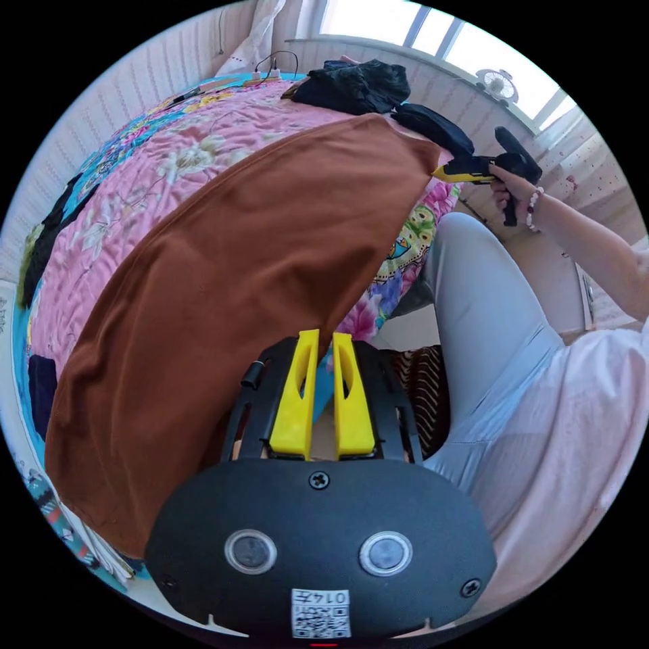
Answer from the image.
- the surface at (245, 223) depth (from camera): 0.22 m.
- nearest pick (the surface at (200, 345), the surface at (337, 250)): The surface at (200, 345).
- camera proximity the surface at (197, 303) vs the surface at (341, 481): The surface at (341, 481).
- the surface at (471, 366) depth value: 0.23 m.
